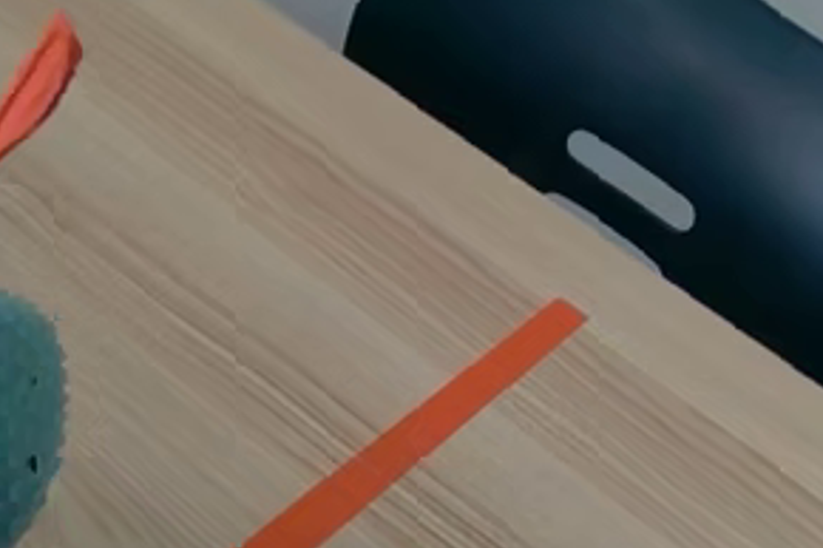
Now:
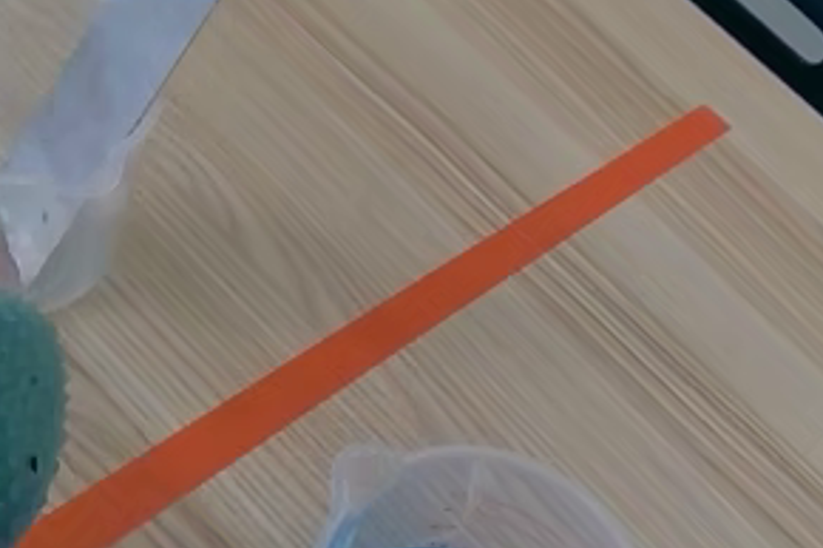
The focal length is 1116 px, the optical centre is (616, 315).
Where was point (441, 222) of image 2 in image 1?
[278, 466]
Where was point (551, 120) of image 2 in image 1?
[396, 337]
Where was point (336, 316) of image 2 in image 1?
out of view
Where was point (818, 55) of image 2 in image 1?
[686, 222]
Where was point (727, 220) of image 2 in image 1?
[591, 416]
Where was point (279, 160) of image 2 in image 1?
[96, 422]
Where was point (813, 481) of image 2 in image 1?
out of view
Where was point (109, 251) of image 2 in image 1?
out of view
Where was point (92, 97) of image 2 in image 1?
out of view
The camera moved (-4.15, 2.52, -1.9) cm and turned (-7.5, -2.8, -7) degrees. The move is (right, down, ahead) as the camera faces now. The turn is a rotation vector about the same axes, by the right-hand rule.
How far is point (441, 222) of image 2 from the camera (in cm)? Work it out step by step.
Same point in image 1: (278, 466)
Lens distortion: small
Without the rotation = (278, 466) rotated by (7.5, 2.8, 7) degrees = (332, 280)
Parallax in x = 332 − 441 = -109 px
Pixels from centre = 332 − 616 = -284 px
Depth = (focal length × move right − pixels from centre × move ahead) ÷ parallax = (1116 × (-4.15) − (-284) × (-1.9)) ÷ (-109) = (-4631.4 − 539.6) ÷ (-109) = -5171 ÷ (-109) = 47.4 cm
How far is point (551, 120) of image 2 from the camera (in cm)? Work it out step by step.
Same point in image 1: (396, 337)
Lens distortion: small
Without the rotation = (396, 337) rotated by (7.5, 2.8, 7) degrees = (459, 167)
Parallax in x = 459 − 551 = -92 px
Pixels from centre = 459 − 616 = -157 px
Depth = (focal length × move right − pixels from centre × move ahead) ÷ parallax = (1116 × (-4.15) − (-157) × (-1.9)) ÷ (-92) = (-4631.4 − 298.3) ÷ (-92) = -4929.7 ÷ (-92) = 53.6 cm
